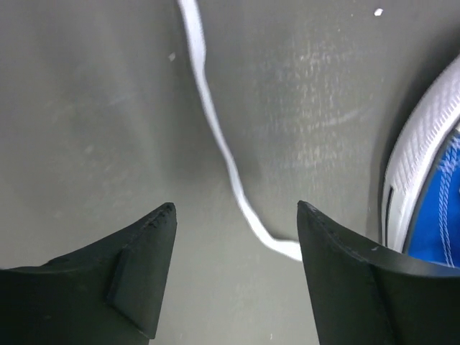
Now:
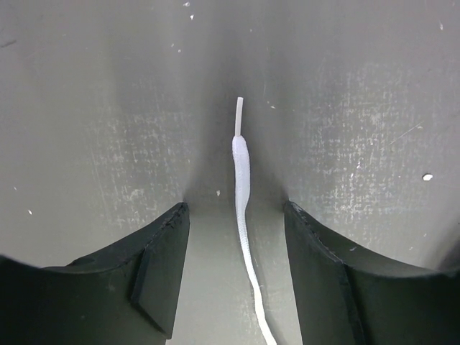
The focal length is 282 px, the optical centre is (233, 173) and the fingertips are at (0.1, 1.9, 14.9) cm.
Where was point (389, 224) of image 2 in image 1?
[349, 72]
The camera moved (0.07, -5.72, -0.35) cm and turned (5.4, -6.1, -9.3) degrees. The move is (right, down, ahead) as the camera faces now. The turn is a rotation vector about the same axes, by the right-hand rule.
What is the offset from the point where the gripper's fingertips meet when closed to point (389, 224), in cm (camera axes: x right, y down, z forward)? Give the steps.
Same point in image 1: (349, 72)
Lens distortion: small
Without the rotation = (349, 72) rotated by (-5.4, 6.1, 9.3) degrees = (396, 119)
Shift in y = 119 - 224 = -105 px
Pixels from centre = 119 - 173 = -54 px
Depth = (focal length · move down - pixels from centre · move ahead) / shift = (282 · (-5.72) - (-54) · (-0.35)) / (-105) = (-1613.04 - 18.9) / (-105) = -1631.94 / (-105) = 15.5 cm
Right of the camera ≈ 8.7 cm
Down from the camera ≈ 2.9 cm
Offset = (right, down, depth) - fingertips = (8.7, 2.9, 15.5) - (0.1, 1.9, 14.9) = (8.6, 1.0, 0.6) cm
Is that point where the fingertips would close? no
